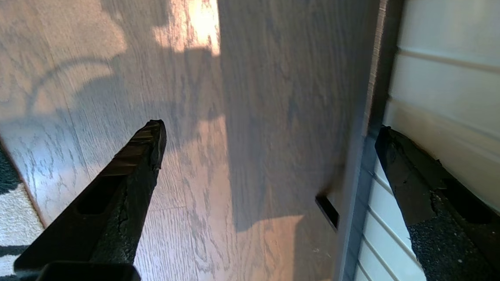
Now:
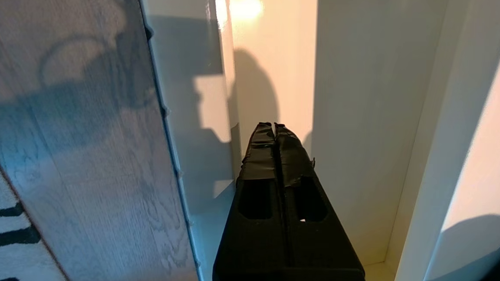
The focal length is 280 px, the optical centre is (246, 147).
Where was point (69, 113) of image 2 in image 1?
[118, 133]
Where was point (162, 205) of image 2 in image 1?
[212, 243]
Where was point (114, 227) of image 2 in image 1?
[154, 267]
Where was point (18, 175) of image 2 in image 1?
[49, 205]
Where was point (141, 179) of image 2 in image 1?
[193, 213]
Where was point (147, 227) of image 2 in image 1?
[192, 268]
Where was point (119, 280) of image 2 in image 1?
out of view
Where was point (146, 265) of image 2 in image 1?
out of view
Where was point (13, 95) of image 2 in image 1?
[54, 109]
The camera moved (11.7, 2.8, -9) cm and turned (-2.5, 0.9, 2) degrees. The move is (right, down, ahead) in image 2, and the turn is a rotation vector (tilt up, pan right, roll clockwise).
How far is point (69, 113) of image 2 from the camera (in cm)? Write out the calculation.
Same point in image 1: (118, 133)
Lens distortion: small
Corrected for the turn = (118, 133) rotated by (2.5, -0.9, -2) degrees = (112, 125)
Parallax in x = 112 - 69 = 43 px
Pixels from centre = 112 - 246 = -134 px
Depth = (focal length · move right - pixels from centre · move ahead) / parallax = (280 · 11.7 - (-134) · (-9)) / 43 = (3276 - 1206) / 43 = 2070 / 43 = 48.1 cm
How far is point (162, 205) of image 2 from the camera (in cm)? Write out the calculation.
Same point in image 1: (212, 243)
Lens distortion: small
Corrected for the turn = (212, 243) rotated by (2.5, -0.9, -2) degrees = (211, 231)
Parallax in x = 211 - 162 = 49 px
Pixels from centre = 211 - 246 = -35 px
Depth = (focal length · move right - pixels from centre · move ahead) / parallax = (280 · 11.7 - (-35) · (-9)) / 49 = (3276 - 315) / 49 = 2961 / 49 = 60.4 cm
